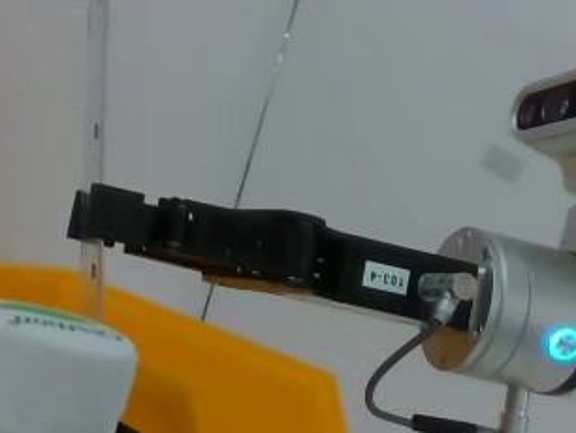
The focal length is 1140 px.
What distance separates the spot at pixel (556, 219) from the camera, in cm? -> 88.7
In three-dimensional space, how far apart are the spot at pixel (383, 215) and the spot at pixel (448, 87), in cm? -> 11.3
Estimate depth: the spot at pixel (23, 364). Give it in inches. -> 7.3
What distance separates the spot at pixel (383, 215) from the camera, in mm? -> 928
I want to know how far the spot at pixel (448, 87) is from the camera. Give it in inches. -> 36.0
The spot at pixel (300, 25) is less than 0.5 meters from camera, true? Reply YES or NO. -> NO
